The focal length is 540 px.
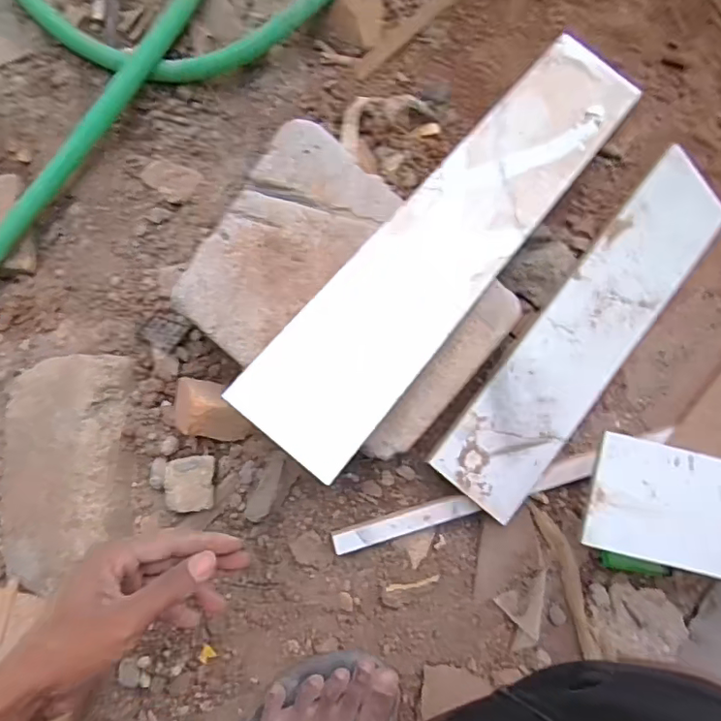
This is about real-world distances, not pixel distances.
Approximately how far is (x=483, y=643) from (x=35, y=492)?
0.420 metres

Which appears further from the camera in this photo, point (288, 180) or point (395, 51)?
point (395, 51)

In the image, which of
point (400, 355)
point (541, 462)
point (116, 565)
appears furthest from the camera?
point (541, 462)

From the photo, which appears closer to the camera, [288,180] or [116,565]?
[116,565]

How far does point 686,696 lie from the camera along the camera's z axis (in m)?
0.236

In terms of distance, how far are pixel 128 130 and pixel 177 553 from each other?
0.393 meters

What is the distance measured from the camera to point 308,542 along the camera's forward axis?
1.626 feet

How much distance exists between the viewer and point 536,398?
0.493 metres

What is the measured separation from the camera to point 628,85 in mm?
536

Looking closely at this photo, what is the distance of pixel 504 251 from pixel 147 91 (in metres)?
0.367

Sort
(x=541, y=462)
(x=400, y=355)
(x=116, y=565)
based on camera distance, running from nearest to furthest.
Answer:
(x=116, y=565) → (x=400, y=355) → (x=541, y=462)

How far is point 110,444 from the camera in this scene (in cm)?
45.6

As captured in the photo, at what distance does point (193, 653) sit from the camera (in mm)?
482

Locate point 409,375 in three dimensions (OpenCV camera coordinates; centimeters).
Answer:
(3.8, 1.2, 41.7)

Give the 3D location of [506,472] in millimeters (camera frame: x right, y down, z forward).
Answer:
(130, 100, 484)

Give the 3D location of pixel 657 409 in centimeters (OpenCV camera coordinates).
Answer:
(29.4, 4.8, 53.6)

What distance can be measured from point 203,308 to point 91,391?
0.120 meters

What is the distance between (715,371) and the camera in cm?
53.1

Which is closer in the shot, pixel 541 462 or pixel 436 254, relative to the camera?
pixel 436 254

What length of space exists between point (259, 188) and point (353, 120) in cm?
12.1

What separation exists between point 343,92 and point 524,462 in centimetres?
39.5

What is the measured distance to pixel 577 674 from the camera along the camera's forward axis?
26.8 centimetres

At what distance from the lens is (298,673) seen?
1.593 ft
